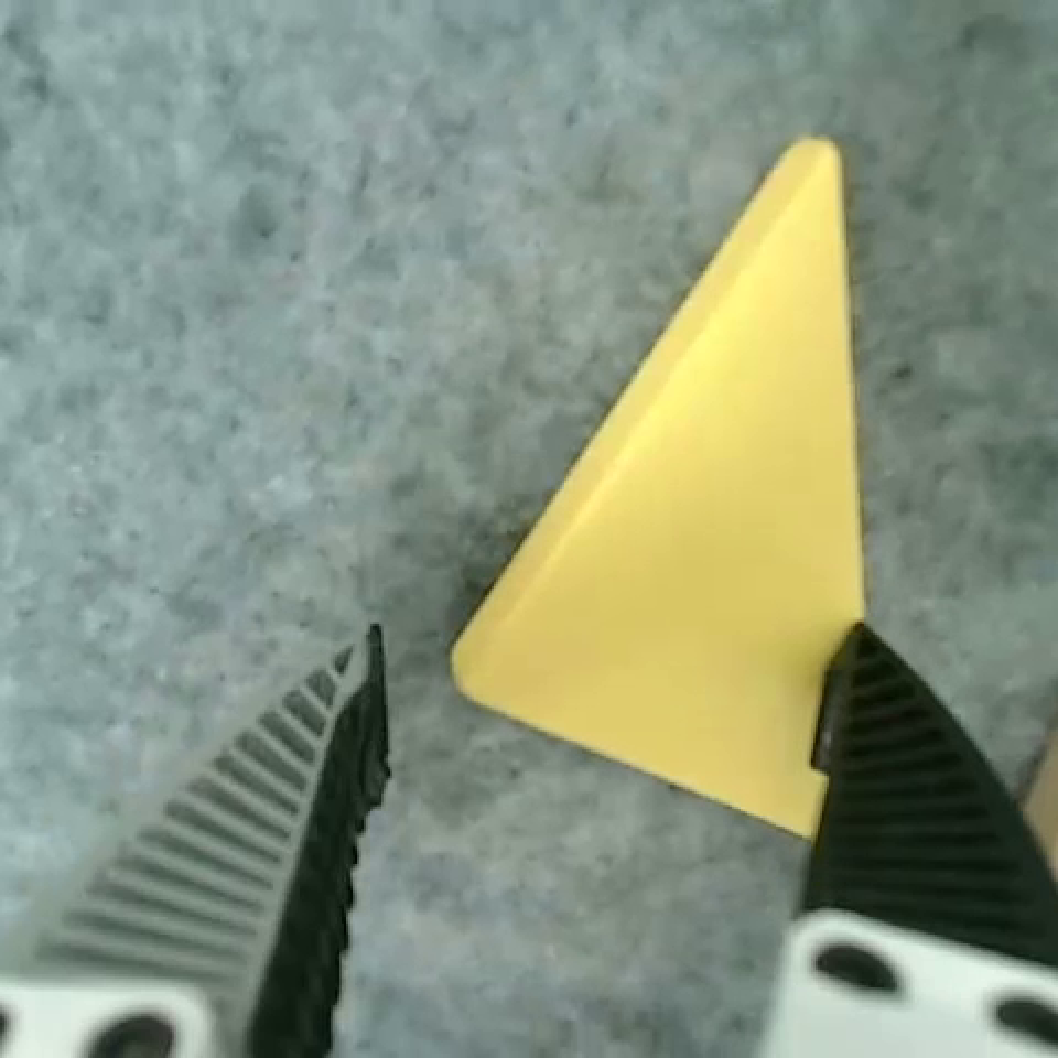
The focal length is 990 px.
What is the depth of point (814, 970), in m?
0.073
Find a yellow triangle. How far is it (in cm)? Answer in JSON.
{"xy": [662, 627], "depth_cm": 11.0}
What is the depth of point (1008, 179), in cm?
9.4
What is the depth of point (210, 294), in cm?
9.9
